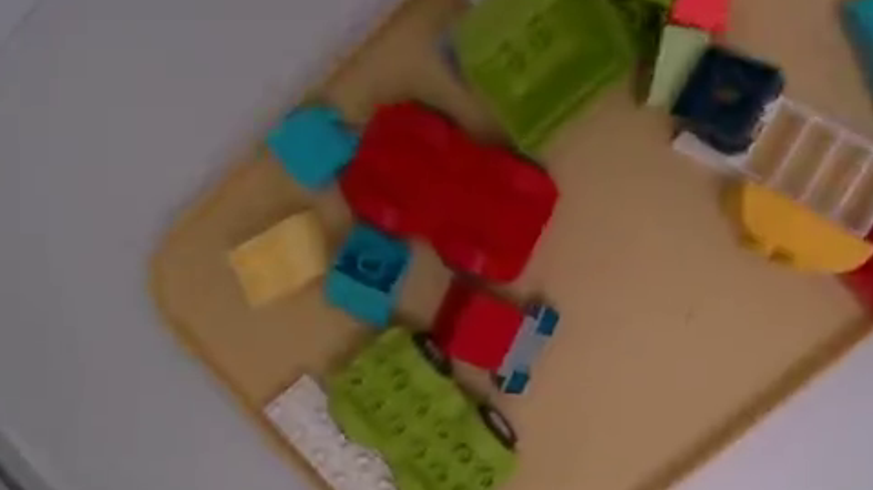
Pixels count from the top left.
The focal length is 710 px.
Tell me how wide the yellow block near (277, 259) is. Tell me briefly.
The yellow block near (277, 259): about 4.9 cm.
What depth would a depth sensor at the camera report for the green hollow block near (542, 48)? Answer in a sentence.
It's about 32.0 cm away.
Estimate the camera's range to the yellow block near (277, 259). Tell me briefly.
Around 35.2 cm.
What is the true 3D distance from the green hollow block near (542, 48) to the yellow block near (277, 259)? Tell me briefly.
About 16.0 cm, straight-line.
